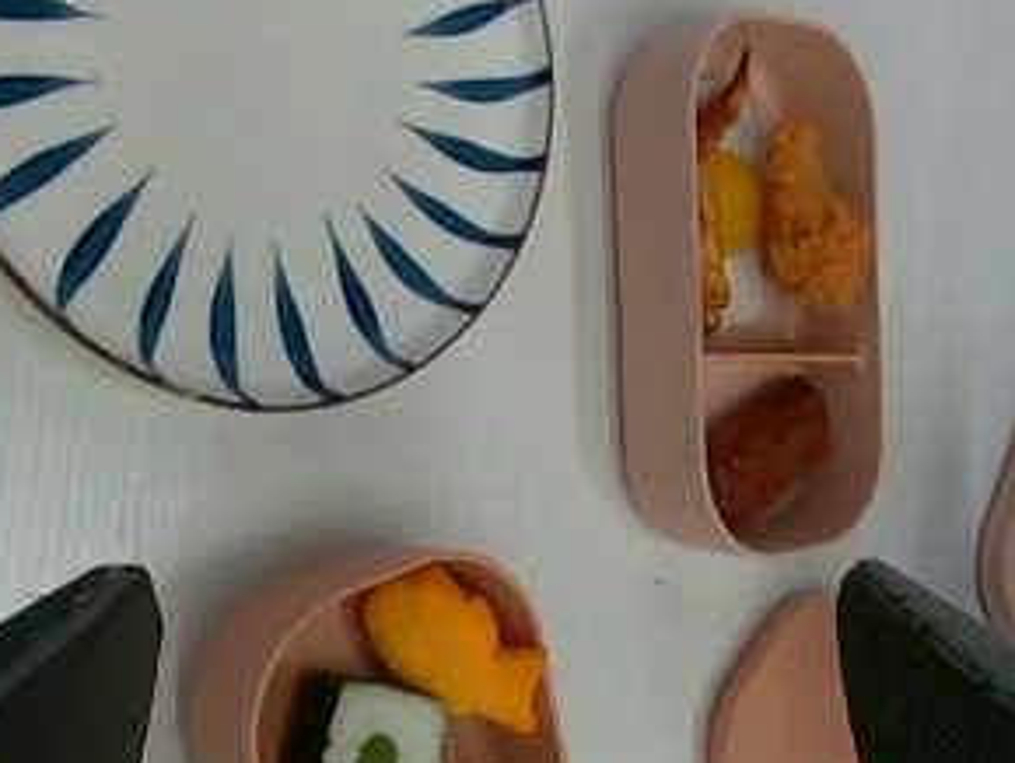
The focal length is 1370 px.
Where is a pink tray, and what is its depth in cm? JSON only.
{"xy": [680, 379], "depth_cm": 45.6}
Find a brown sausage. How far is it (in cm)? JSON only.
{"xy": [764, 442], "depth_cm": 50.5}
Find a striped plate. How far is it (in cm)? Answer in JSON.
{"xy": [229, 40], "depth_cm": 38.2}
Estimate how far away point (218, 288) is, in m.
0.380
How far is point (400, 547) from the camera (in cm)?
40.6
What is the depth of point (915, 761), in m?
0.122
